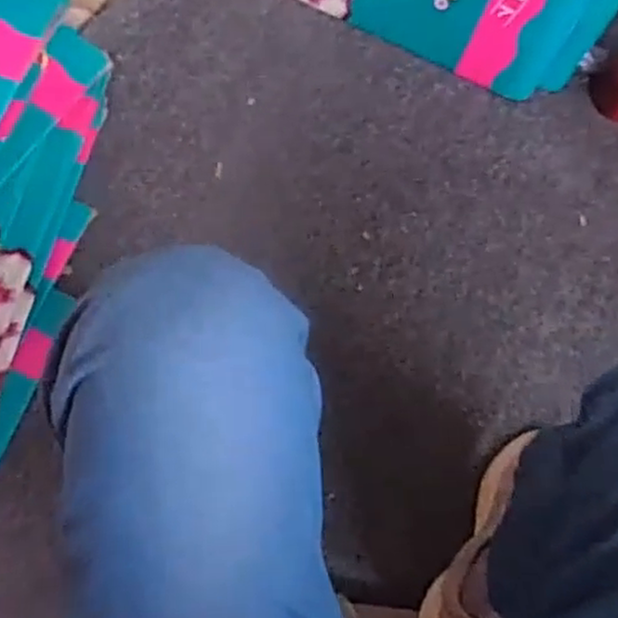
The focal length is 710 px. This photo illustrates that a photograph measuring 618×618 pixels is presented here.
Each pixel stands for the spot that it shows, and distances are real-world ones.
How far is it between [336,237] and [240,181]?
0.131m

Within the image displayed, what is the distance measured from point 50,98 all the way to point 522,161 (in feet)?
1.801

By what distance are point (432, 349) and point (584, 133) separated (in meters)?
0.344

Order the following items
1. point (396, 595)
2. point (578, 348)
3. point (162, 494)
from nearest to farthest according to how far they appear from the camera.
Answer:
point (162, 494)
point (396, 595)
point (578, 348)

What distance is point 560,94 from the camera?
0.885 meters

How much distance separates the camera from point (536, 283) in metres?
0.818

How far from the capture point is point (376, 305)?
31.58 inches

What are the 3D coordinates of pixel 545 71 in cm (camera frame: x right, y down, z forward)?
(28.1, -28.5, 83.8)

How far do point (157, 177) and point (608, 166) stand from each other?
0.546 meters

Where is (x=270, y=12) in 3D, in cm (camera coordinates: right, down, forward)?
(-4.9, -38.0, 88.1)

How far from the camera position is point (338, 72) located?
865 mm

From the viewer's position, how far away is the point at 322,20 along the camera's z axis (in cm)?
88.2

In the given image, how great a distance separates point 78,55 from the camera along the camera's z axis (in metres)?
0.757

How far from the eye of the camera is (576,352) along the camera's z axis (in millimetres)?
810

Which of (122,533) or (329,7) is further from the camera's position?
(329,7)

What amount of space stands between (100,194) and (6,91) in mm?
187

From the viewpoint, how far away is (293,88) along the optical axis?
85.7 centimetres

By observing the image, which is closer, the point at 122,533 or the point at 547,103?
the point at 122,533

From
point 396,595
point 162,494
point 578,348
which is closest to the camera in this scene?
point 162,494

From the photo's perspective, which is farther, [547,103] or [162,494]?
[547,103]

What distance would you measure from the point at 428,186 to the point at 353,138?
107 mm

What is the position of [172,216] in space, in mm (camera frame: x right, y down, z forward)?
(-157, -108, 805)

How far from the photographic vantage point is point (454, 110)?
869 millimetres
